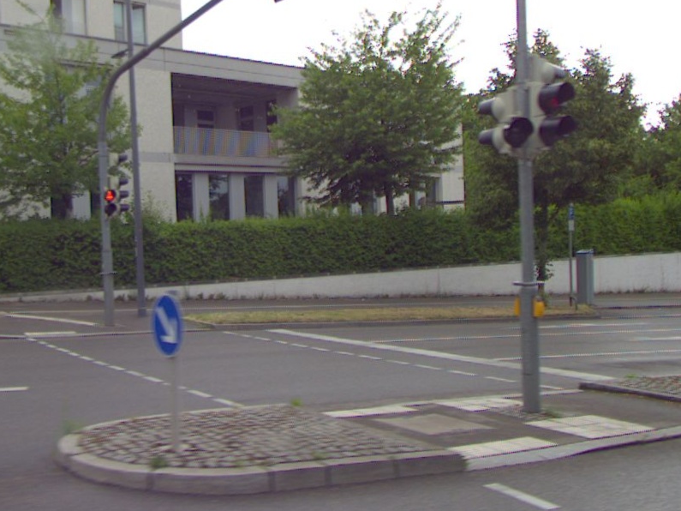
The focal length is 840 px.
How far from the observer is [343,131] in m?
28.9

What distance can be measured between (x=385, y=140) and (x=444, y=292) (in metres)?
5.18

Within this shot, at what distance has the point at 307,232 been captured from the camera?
27705 millimetres

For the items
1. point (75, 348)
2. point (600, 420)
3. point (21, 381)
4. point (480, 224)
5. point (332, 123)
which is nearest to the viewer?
point (600, 420)

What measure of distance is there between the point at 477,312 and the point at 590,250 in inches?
555

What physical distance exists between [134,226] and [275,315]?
4.00m

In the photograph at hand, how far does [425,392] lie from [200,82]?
101 ft

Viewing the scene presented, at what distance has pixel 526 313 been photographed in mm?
8249

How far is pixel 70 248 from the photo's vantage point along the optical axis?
913 inches

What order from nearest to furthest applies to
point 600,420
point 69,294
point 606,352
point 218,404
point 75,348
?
point 218,404 < point 600,420 < point 75,348 < point 606,352 < point 69,294

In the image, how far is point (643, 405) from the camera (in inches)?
330

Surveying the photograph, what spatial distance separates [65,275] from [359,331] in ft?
34.9

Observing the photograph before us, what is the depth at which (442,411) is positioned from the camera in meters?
7.62

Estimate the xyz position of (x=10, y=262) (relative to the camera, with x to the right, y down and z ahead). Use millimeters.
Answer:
(-9043, 182, 22068)

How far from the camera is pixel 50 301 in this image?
19.8m

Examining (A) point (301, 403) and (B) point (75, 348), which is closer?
(A) point (301, 403)

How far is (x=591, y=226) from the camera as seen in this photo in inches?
1374

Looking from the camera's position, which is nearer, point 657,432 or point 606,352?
point 657,432

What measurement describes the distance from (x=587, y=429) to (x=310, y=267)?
67.1ft

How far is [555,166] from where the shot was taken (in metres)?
24.7

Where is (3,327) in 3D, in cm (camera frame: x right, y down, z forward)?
(-656, 137, 1564)

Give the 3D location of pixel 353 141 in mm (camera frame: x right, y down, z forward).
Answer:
(355, -3876, 30259)
